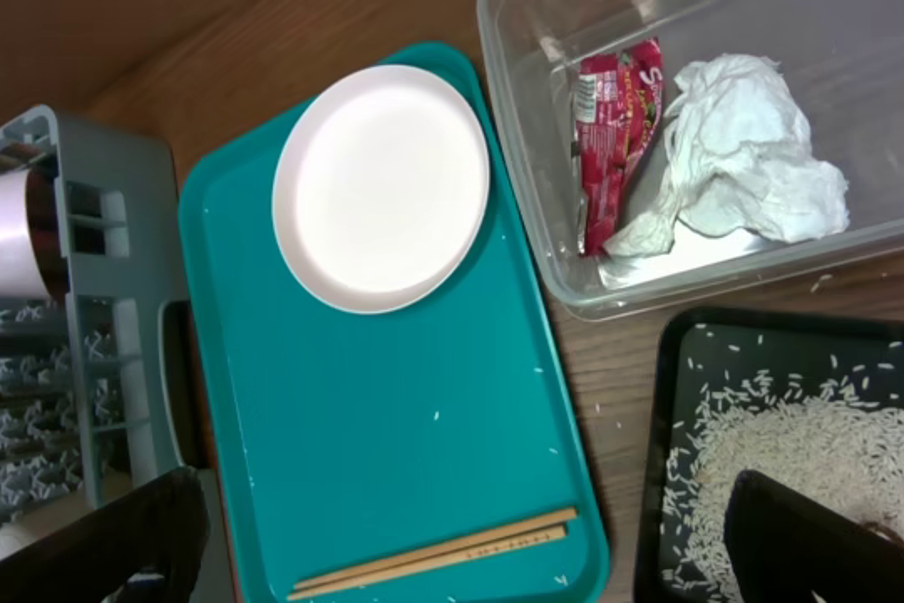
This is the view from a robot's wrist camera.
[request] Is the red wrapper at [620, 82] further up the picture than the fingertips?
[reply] Yes.
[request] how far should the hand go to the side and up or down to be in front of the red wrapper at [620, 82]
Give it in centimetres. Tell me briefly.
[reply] It needs 9.6cm right and 5.4cm up.
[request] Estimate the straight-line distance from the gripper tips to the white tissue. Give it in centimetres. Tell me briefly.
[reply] roughly 27.4cm
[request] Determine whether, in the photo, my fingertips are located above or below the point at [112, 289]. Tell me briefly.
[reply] The fingertips appear below the point at [112, 289] in the photo.
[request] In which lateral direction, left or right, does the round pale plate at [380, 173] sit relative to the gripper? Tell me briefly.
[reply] It's left for the round pale plate at [380, 173].
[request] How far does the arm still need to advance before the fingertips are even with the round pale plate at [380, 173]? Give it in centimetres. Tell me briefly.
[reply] I'd say 35.2cm.
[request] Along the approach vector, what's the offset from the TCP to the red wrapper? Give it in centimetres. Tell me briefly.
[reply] 29.3cm more.
